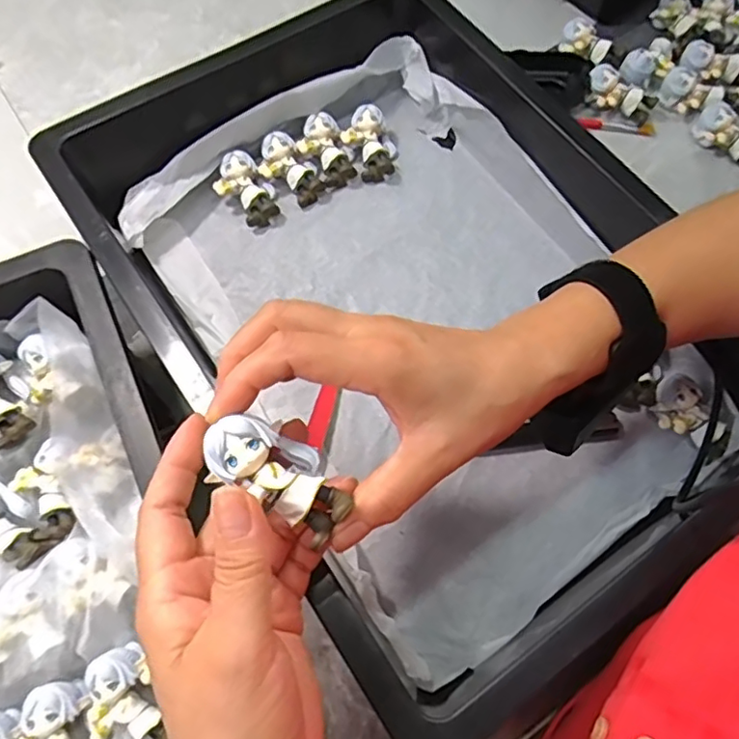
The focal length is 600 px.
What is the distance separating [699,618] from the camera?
23.1 centimetres

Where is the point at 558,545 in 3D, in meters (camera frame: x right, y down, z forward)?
(0.120, 0.112, 0.366)

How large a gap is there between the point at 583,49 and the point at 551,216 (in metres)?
0.169

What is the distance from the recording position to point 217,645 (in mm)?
193

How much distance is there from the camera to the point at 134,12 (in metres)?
0.577

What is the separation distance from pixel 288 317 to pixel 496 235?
26.8cm

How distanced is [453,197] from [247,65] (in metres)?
0.197

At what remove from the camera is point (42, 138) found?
405mm

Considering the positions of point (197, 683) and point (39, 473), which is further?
point (39, 473)

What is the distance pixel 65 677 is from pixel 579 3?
2.085 ft

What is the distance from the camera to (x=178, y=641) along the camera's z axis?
0.203 meters

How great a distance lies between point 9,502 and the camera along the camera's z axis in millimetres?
371

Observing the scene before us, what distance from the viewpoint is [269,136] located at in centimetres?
48.0

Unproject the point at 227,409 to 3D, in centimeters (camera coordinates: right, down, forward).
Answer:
(-5.4, 1.6, 23.7)

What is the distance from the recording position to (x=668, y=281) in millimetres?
279

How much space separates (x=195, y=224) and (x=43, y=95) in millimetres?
196

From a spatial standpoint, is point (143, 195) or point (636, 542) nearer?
point (636, 542)

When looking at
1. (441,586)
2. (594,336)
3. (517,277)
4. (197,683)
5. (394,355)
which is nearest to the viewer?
(197,683)

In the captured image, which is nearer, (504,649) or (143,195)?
(504,649)

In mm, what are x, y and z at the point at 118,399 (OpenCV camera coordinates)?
(-132, 17, 332)

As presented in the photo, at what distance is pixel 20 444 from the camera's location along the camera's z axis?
1.269 feet

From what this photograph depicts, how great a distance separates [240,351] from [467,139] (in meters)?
0.325

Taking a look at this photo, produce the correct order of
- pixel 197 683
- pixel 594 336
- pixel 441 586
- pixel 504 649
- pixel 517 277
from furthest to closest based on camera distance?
1. pixel 517 277
2. pixel 441 586
3. pixel 504 649
4. pixel 594 336
5. pixel 197 683
